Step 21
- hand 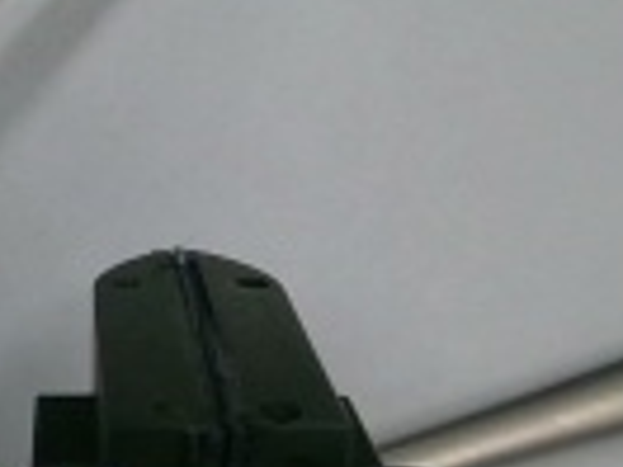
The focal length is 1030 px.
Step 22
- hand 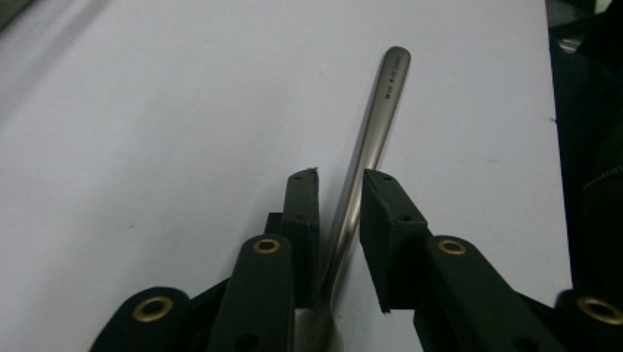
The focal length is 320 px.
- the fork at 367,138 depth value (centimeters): 14
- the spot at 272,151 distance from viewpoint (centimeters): 13
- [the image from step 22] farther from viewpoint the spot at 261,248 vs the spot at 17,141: spot at 17,141
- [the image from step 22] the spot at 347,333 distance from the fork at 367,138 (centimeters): 8
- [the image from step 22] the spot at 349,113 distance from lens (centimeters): 15
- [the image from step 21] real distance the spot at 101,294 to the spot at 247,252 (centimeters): 5
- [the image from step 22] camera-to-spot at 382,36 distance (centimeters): 17
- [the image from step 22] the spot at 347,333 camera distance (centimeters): 11
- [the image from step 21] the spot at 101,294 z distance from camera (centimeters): 9
